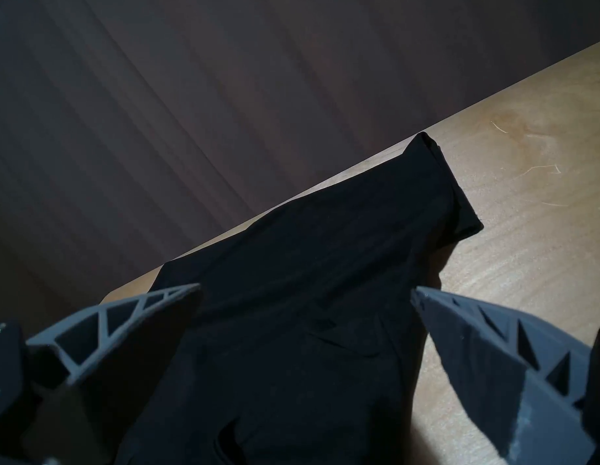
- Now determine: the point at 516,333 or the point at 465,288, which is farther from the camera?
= point at 465,288
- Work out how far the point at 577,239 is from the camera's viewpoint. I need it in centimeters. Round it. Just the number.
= 17
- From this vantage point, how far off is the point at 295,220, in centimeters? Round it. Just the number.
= 39
